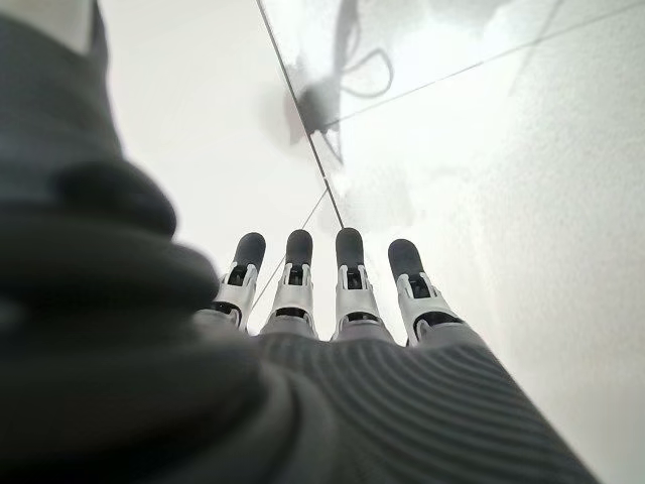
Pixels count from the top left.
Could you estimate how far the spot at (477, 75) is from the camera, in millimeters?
roughly 467 millimeters

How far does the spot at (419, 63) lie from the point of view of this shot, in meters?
roughly 0.481 meters

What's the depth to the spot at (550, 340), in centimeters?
roughly 61.6 centimeters

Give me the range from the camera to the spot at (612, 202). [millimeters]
roughly 484 millimeters

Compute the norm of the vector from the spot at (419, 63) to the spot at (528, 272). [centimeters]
roughly 43.5 centimeters

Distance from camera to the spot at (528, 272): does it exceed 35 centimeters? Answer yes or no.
yes

